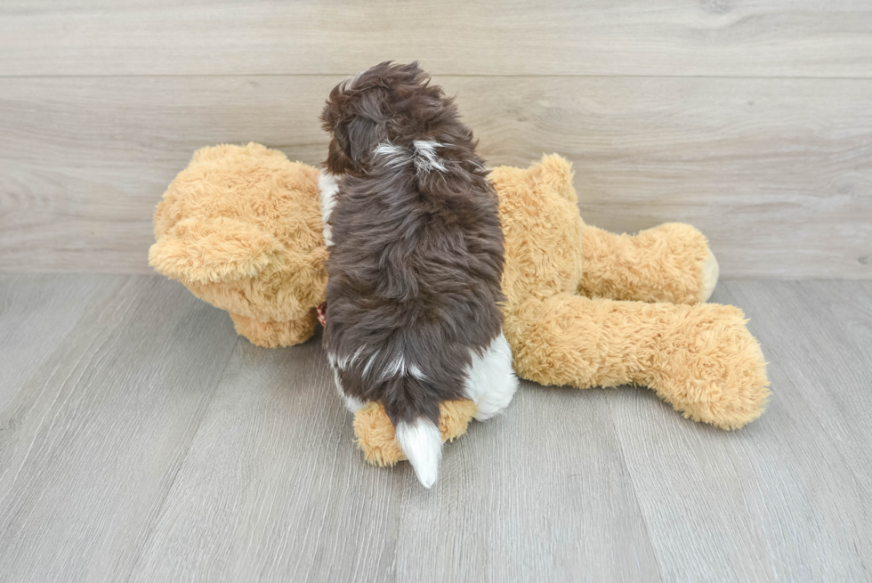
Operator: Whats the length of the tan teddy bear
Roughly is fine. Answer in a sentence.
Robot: Measured along its longest side, the tan teddy bear is about 453 millimeters.
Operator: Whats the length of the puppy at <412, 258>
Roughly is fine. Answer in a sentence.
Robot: Measured along its longest side, the puppy at <412, 258> is about 269 millimeters.
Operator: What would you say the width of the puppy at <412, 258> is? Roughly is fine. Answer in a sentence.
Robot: The estimated width of the puppy at <412, 258> is 110 millimeters.
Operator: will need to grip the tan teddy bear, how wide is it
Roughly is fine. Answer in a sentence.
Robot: The width of the tan teddy bear is 201 millimeters.
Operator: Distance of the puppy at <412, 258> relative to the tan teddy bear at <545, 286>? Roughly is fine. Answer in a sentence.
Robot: A string stretched from the tan teddy bear at <545, 286> to the puppy at <412, 258> would measure 136 millimeters.
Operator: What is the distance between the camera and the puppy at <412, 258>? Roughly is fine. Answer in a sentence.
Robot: The puppy at <412, 258> is at a depth of 455 millimeters.
